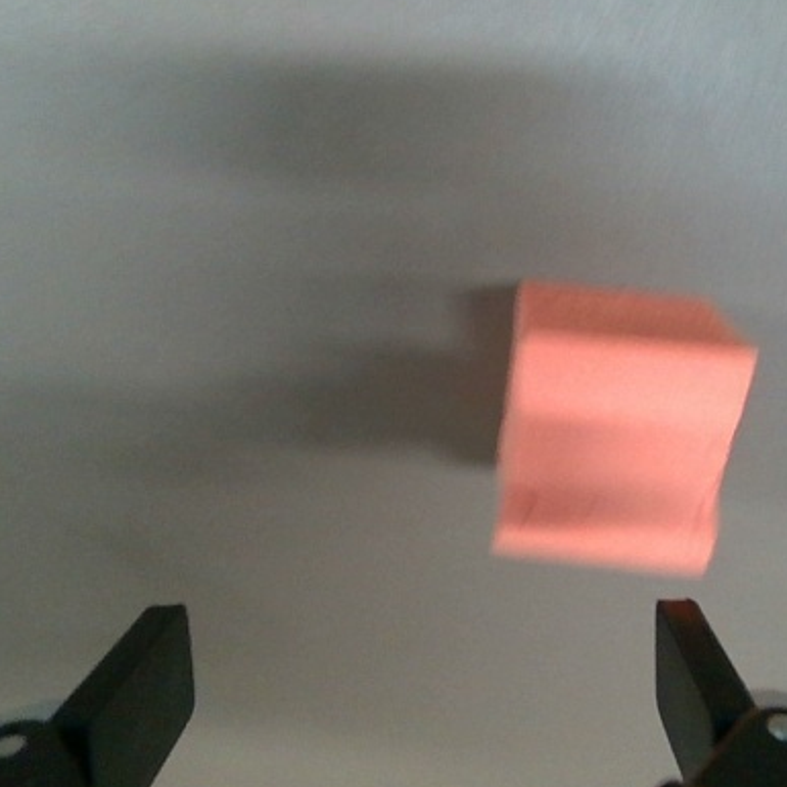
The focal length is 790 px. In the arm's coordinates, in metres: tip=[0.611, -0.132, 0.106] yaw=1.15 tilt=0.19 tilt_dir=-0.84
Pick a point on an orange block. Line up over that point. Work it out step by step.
Orange block: at (628, 383)
Going straight down, the gripper lands at: (466, 418)
Offset right in the image ≈ 0.047 m
Offset up in the image ≈ 0.033 m
Image right, in the arm's axes = (cos(yaw), sin(yaw)) = (cos(1.15), sin(1.15)) = (0.408, 0.913)
Image up, in the arm's axes = (-sin(yaw), cos(yaw)) = (-0.913, 0.408)
Move = offset right · image right + offset up · image up = 0.047 · (0.408, 0.913) + 0.033 · (-0.913, 0.408) = (-0.011, 0.056) m
Target = tip + move = (0.611, -0.132) + (-0.011, 0.056) = (0.600, -0.076) m
Length of the move = √((-0.011)² + 0.056²) = 0.057 m
Lined up before moving (within 0.02 m)? 0.057 ≥ 0.02, so no
